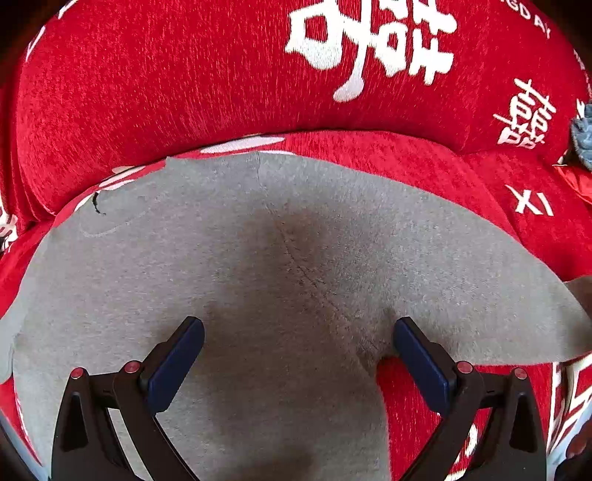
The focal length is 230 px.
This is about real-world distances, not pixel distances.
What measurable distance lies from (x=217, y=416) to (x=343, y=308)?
0.093 metres

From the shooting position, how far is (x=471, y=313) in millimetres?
115

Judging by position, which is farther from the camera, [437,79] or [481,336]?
[437,79]

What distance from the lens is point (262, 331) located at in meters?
0.118

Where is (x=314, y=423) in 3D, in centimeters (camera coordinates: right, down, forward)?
(0.8, 8.5, 9.0)

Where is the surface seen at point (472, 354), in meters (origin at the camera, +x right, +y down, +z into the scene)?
(0.111, 0.065, 0.103)

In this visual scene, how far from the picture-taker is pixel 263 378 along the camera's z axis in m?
0.104

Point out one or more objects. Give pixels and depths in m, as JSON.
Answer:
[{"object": "red sofa seat", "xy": [444, 167], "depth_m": 0.215}, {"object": "small grey garment", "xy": [296, 259], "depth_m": 0.141}]

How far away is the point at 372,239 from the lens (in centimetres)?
14.6

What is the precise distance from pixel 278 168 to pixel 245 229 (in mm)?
67

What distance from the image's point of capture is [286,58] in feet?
0.492

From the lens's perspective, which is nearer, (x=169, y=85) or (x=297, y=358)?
(x=297, y=358)

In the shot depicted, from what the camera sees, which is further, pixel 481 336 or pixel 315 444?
pixel 481 336

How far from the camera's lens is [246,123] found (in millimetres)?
216

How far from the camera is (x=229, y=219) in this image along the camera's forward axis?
16.2 cm

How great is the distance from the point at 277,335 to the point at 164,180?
0.624 feet

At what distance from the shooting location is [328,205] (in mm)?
164

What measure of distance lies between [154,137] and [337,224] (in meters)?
0.226
